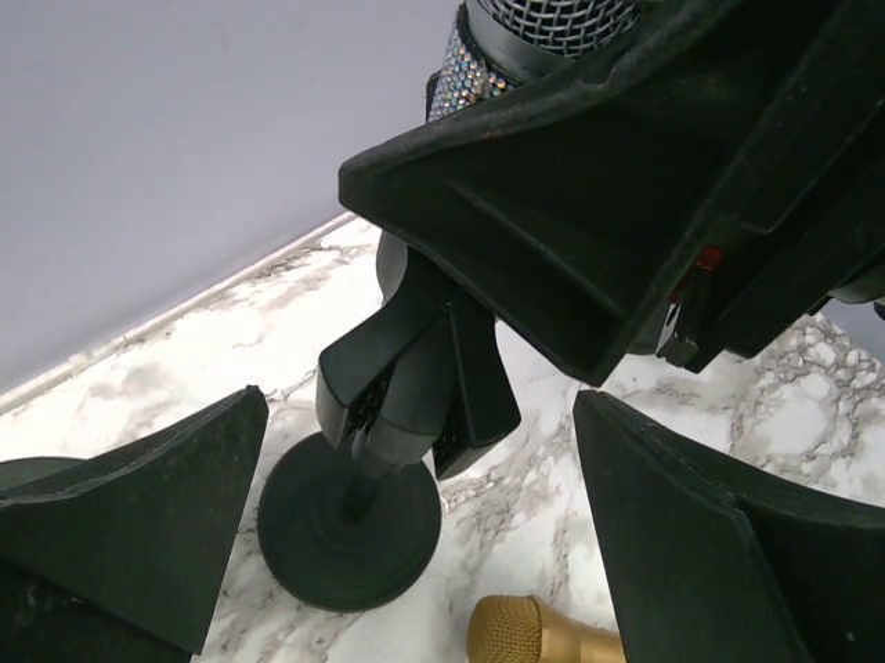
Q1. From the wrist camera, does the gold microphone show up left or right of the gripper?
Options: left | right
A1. right

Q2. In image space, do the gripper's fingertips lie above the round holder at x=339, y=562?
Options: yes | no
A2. yes

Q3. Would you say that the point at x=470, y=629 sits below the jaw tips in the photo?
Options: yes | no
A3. yes

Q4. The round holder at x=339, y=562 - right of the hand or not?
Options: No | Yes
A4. No

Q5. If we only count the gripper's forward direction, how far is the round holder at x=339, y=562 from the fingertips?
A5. 0.018 m

